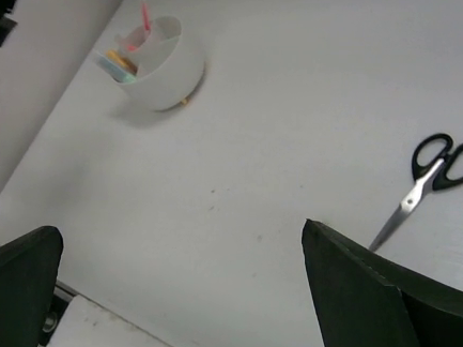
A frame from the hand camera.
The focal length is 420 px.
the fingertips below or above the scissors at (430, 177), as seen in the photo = below
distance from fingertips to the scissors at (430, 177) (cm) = 39
